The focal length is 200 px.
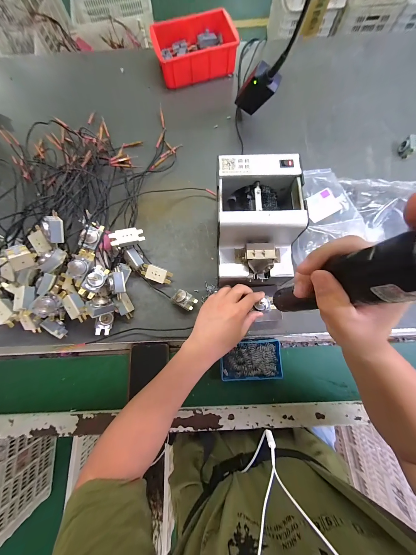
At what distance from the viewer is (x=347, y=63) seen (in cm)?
52.3

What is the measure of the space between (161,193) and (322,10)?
920 millimetres

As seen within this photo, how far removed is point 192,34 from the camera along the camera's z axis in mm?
524

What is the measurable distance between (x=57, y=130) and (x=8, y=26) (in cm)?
172.2

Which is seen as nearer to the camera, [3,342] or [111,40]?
[3,342]

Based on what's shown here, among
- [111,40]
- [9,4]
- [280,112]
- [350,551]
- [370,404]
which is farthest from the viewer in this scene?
[9,4]

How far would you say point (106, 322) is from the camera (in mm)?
368

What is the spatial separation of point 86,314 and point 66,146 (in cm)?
45.0

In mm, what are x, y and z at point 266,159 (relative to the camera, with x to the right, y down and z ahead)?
(90, -180, 301)

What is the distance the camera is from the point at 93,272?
33.9cm

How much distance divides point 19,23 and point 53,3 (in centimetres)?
34.9

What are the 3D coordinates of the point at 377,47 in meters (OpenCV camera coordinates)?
(0.441, -0.598, 0.515)

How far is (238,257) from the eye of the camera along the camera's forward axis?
0.333m

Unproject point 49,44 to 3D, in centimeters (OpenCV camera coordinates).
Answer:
(-109.6, -161.5, 137.2)

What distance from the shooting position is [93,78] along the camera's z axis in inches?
21.50

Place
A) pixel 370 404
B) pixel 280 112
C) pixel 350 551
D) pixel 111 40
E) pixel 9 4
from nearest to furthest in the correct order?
pixel 350 551
pixel 370 404
pixel 280 112
pixel 111 40
pixel 9 4

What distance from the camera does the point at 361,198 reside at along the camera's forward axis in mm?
399

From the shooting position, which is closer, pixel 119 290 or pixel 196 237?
pixel 119 290

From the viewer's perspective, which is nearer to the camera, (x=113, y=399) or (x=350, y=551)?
(x=350, y=551)

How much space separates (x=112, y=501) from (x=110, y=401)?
0.182 metres

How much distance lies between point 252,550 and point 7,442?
3.213 ft

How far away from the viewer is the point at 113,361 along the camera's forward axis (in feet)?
1.311

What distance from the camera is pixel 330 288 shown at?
14.7cm
